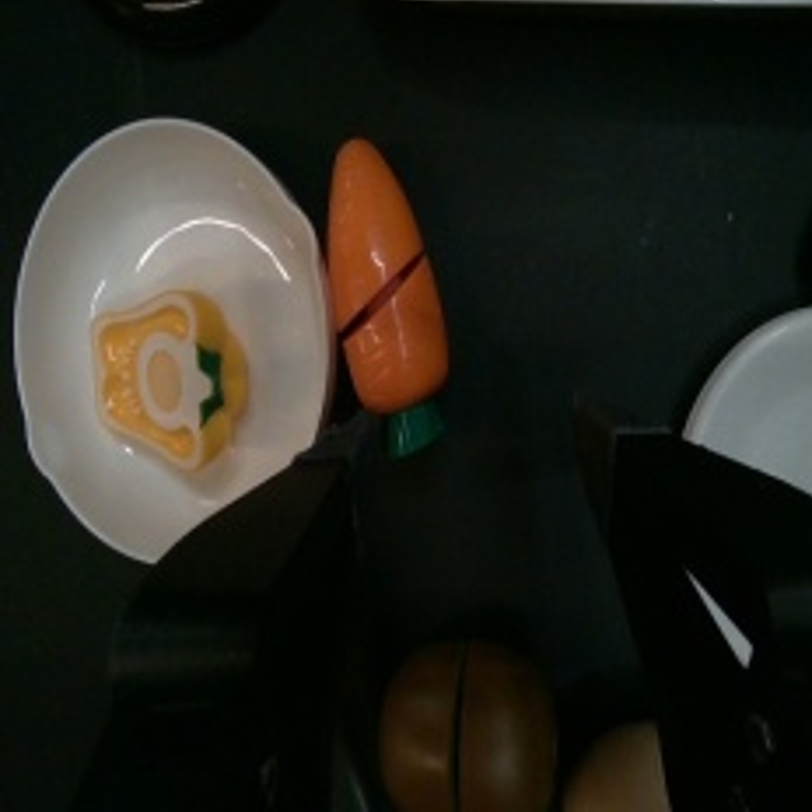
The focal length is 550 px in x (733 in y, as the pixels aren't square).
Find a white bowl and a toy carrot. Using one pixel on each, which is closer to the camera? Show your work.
White bowl: pixel (155, 208), depth ≈ 20.9 cm
Toy carrot: pixel (386, 306), depth ≈ 17.7 cm
Depths: 17.7 < 20.9
Closer to the camera: toy carrot
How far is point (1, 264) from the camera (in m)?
0.231
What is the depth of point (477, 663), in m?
0.184
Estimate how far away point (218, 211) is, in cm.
21.1
